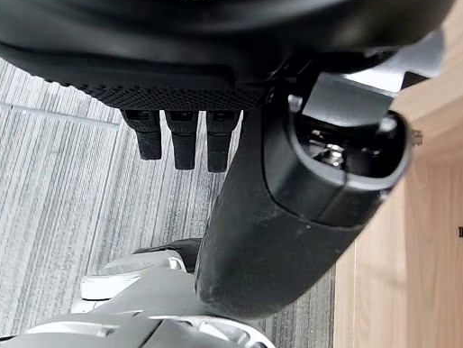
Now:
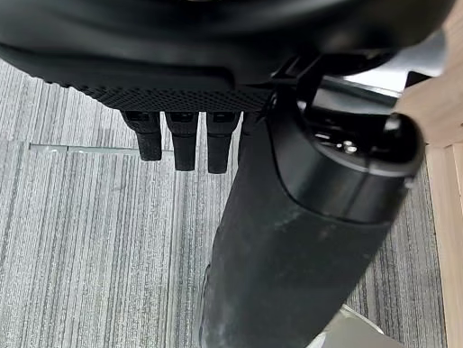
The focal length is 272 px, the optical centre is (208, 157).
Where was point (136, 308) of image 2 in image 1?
[57, 265]
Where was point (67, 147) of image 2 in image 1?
[11, 106]
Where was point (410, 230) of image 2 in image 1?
hidden
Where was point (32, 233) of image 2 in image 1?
out of view
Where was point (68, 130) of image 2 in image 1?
[15, 90]
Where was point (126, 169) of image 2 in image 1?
[66, 134]
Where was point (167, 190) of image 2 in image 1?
[103, 159]
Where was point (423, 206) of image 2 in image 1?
hidden
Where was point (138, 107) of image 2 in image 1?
on the gripper
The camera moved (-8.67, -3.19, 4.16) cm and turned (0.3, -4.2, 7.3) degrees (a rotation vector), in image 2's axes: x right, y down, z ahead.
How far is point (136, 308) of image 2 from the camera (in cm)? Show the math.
In image 1: (57, 265)
Lens distortion: small
With the camera's turn undone = (57, 265) rotated by (-0.3, 4.2, -7.3) degrees = (96, 279)
Shift in x = 96 - 136 = -40 px
Pixels from centre = 96 - 208 = -112 px
Depth = (focal length * move right - pixels from centre * move ahead) / shift = (272 * (-8.67) - (-112) * 4.16) / (-40) = (-2358.24 - (-465.92)) / (-40) = -1892.32 / (-40) = 47.3 cm
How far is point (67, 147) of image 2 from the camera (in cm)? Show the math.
In image 1: (11, 106)
Lens distortion: small
With the camera's turn undone = (11, 106) rotated by (-0.3, 4.2, -7.3) degrees = (36, 133)
Shift in x = 36 - 67 = -31 px
Pixels from centre = 36 - 208 = -172 px
Depth = (focal length * move right - pixels from centre * move ahead) / shift = (272 * (-8.67) - (-172) * 4.16) / (-31) = (-2358.24 - (-715.52)) / (-31) = -1642.72 / (-31) = 53.0 cm
